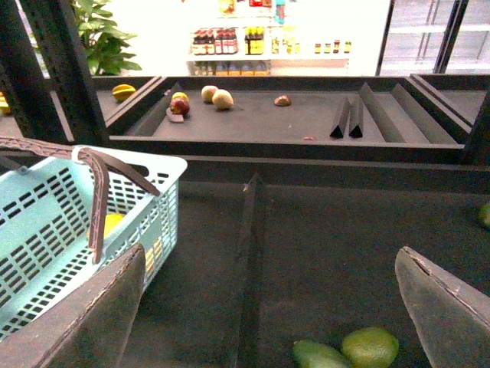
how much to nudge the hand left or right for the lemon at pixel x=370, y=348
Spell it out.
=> right: sixteen centimetres
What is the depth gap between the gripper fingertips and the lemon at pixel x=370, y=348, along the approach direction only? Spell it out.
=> seventeen centimetres
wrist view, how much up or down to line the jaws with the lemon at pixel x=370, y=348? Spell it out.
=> down: thirty-two centimetres
